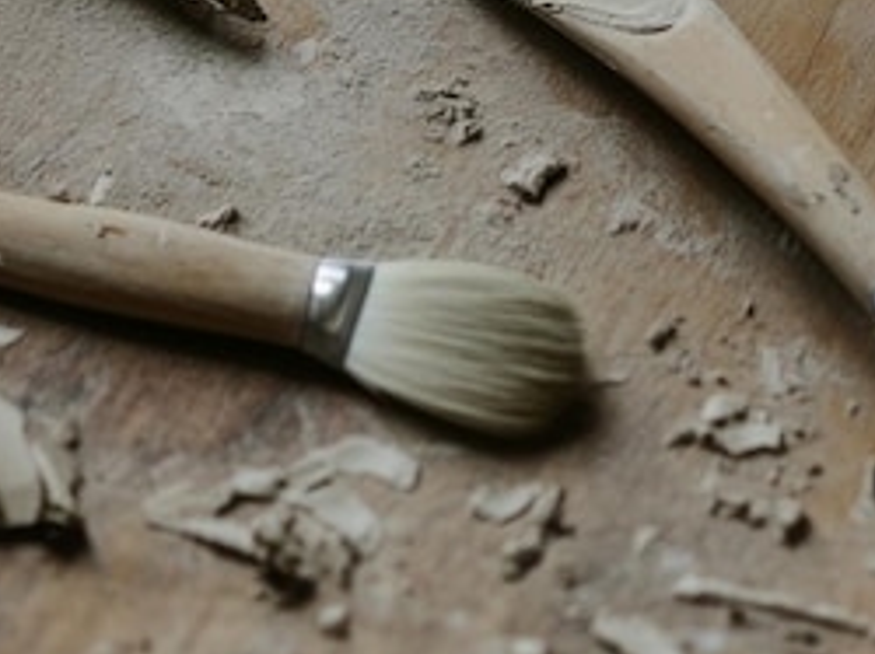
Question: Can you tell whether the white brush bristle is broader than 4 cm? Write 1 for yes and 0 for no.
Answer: 0

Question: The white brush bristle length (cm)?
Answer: About 2.3 cm, I think.

